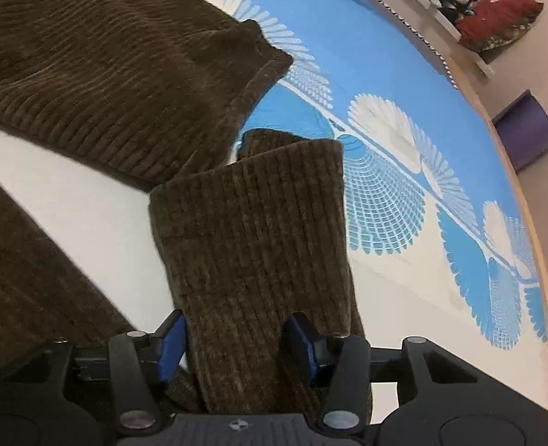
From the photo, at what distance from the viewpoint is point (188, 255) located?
0.472 feet

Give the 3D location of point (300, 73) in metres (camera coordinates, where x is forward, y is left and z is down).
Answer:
(0.357, -0.032, -0.163)

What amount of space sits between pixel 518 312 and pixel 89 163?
57.0cm

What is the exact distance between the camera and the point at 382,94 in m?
0.473

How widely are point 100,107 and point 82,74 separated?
0.034m

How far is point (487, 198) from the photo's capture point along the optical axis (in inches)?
21.77

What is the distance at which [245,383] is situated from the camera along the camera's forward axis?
0.129 metres

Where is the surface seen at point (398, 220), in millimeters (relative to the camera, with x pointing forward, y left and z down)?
(325, -122, -3)

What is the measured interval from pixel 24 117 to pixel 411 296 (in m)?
0.314

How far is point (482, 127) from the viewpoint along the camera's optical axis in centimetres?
80.2

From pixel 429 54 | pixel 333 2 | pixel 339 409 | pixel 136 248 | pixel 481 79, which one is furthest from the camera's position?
pixel 481 79

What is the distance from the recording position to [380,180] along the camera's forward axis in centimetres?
34.0

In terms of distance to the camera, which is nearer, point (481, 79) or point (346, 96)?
point (346, 96)

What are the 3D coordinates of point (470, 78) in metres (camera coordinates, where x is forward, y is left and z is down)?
(1.159, -0.808, -0.582)

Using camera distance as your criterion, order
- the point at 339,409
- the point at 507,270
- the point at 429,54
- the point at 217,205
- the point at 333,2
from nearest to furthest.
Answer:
the point at 339,409
the point at 217,205
the point at 507,270
the point at 333,2
the point at 429,54

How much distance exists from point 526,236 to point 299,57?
574 mm

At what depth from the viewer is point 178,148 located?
0.196 meters

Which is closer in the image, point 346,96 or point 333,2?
point 346,96

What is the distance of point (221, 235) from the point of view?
0.141 metres

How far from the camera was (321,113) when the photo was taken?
33.6 cm

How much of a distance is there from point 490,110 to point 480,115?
1.155ft

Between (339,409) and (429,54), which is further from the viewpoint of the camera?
(429,54)

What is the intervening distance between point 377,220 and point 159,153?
0.645 feet
